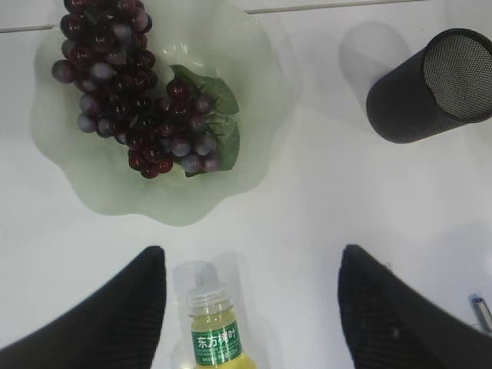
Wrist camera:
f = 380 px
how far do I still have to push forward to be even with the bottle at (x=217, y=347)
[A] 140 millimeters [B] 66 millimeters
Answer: A
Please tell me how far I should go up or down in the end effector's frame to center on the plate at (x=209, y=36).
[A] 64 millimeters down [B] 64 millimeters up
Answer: B
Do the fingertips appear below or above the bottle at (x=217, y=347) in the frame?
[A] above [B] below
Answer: A
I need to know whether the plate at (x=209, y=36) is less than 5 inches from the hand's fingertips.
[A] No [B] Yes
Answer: A
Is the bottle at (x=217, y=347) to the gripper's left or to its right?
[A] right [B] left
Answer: B
